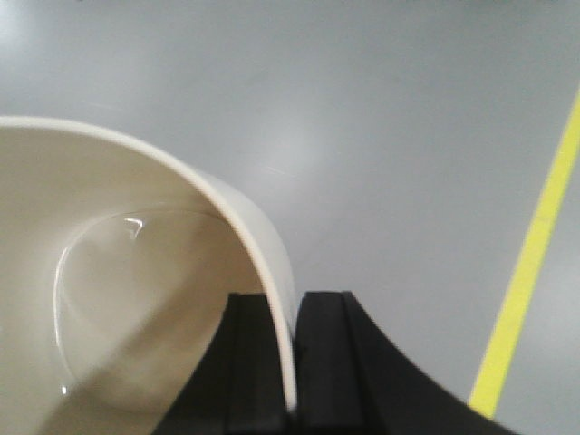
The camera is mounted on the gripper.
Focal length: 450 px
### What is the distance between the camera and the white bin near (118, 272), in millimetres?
About 173 mm

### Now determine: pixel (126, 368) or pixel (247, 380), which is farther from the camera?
Pixel (126, 368)

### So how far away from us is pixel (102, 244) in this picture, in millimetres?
About 173 mm

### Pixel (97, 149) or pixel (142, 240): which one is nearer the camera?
Pixel (97, 149)

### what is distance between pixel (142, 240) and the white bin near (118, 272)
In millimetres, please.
About 15 mm

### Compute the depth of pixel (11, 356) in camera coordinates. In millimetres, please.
About 157 mm

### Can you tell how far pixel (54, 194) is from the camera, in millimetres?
About 152 mm

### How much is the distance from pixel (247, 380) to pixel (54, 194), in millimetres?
About 106 mm

